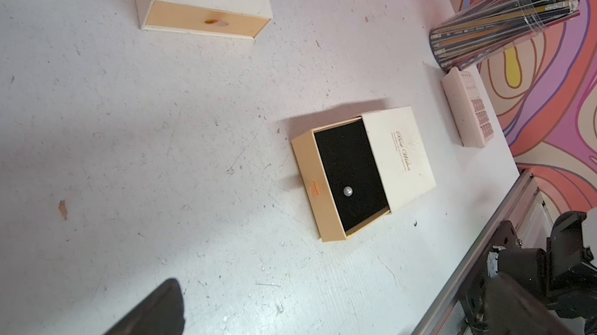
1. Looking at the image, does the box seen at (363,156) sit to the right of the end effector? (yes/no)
yes
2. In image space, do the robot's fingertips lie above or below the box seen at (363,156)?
below
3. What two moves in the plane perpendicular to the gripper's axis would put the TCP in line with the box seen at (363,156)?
1.2 in right and 2.5 in down
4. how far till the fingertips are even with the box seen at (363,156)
7.0 in
